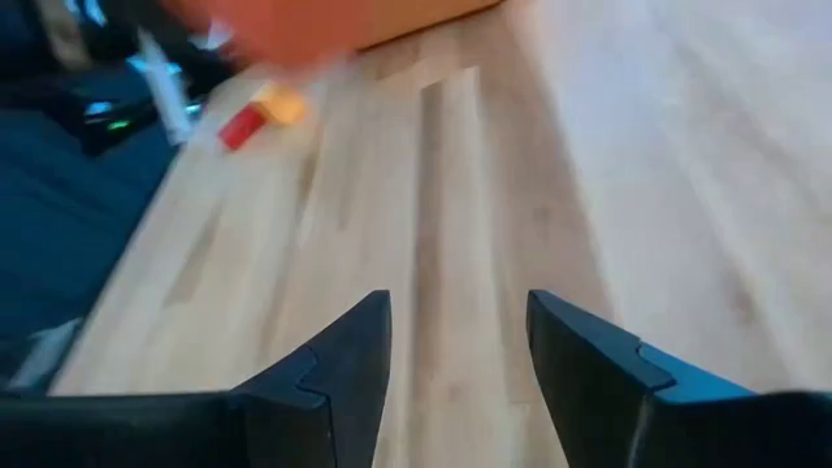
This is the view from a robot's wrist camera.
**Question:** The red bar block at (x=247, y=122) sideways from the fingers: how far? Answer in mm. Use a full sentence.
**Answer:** The sideways correction needed to align the end effector with the red bar block at (x=247, y=122) is 182 millimeters to the left.

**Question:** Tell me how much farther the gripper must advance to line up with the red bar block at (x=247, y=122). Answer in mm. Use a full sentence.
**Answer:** The approach depth from the fingertips to the red bar block at (x=247, y=122) is about 323 millimeters.

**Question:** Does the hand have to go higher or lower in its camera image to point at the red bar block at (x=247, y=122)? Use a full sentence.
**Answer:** The gripper, to aim squarely at the red bar block at (x=247, y=122), must move in the image up.

